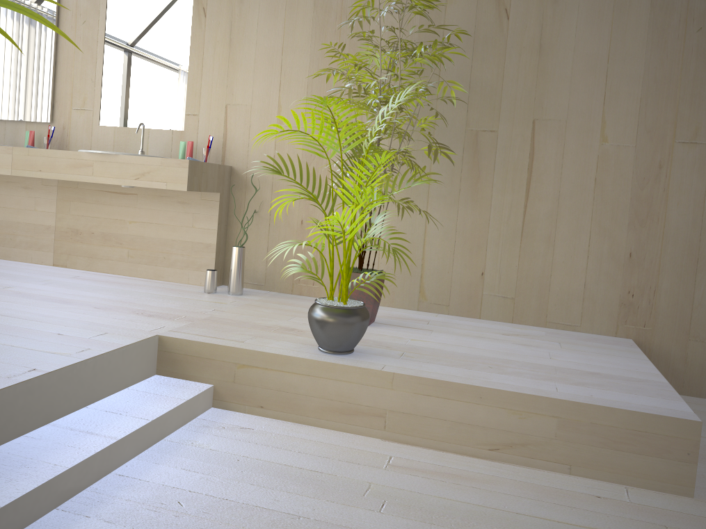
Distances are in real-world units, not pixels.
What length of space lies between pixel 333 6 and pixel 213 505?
2935 millimetres

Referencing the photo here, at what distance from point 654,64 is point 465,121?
103 cm

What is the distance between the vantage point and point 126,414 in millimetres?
2175

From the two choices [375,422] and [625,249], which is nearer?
[375,422]

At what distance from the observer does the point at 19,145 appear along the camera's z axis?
4.34 metres

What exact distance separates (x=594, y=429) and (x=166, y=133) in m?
3.13

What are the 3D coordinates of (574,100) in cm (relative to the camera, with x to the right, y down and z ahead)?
(123, -91, 336)

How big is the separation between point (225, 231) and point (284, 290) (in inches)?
21.4

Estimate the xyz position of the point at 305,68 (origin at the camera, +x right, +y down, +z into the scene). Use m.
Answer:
(-0.30, -1.21, 3.74)

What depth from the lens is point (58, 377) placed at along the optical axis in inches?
81.0

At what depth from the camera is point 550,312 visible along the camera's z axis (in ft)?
11.5

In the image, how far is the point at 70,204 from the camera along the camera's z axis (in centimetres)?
411

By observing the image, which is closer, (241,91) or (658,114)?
(658,114)

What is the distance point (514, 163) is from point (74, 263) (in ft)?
9.60

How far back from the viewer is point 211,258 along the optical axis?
3873 millimetres

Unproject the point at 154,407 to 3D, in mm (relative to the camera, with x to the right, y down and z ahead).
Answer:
(-718, 517, 2263)

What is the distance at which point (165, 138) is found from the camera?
4037 mm

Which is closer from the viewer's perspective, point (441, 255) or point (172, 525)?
point (172, 525)

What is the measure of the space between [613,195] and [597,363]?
1049 mm

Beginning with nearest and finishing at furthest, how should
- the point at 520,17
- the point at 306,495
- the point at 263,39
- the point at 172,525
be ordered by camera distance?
1. the point at 172,525
2. the point at 306,495
3. the point at 520,17
4. the point at 263,39

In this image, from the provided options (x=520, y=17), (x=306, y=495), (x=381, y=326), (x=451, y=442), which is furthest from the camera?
(x=520, y=17)

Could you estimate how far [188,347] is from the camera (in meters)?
2.58

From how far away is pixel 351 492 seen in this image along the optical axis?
1958mm
